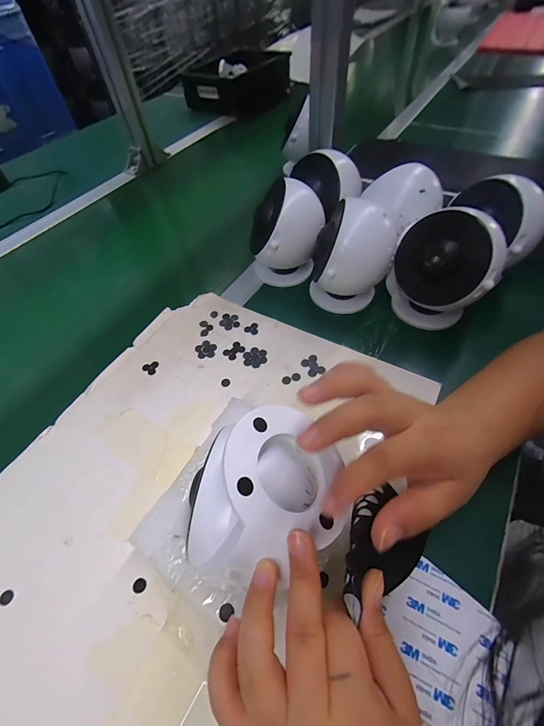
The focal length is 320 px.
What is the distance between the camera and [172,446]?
327mm

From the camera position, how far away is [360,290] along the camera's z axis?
39.3 centimetres

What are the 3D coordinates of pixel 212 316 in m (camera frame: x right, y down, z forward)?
(-0.079, -0.061, 0.431)

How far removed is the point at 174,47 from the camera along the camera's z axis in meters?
1.221

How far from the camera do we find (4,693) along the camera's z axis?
232 mm

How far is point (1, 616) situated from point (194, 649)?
0.160 m

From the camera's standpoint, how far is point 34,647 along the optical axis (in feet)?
0.805

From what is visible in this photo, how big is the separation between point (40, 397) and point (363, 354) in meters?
1.057

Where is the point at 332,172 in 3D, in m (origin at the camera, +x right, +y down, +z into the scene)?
(0.080, -0.253, 0.430)

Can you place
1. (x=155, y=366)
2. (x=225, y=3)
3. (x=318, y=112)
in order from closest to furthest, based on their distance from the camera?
(x=155, y=366), (x=318, y=112), (x=225, y=3)

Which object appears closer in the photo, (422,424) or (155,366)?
(422,424)

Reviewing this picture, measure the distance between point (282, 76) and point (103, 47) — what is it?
709 millimetres

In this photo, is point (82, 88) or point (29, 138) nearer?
point (29, 138)

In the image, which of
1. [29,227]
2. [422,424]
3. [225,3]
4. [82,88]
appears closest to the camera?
[422,424]

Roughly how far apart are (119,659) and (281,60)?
1.442 meters

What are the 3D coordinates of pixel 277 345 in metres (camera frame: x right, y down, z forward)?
(0.007, -0.021, 0.398)

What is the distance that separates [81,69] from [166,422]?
1.333m

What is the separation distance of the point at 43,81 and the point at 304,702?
1.347 metres

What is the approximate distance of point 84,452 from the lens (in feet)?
1.069

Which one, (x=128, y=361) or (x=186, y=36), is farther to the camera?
(x=186, y=36)

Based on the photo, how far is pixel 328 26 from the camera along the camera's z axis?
403 millimetres

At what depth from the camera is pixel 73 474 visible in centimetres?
31.3

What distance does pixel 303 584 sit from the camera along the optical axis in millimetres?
157
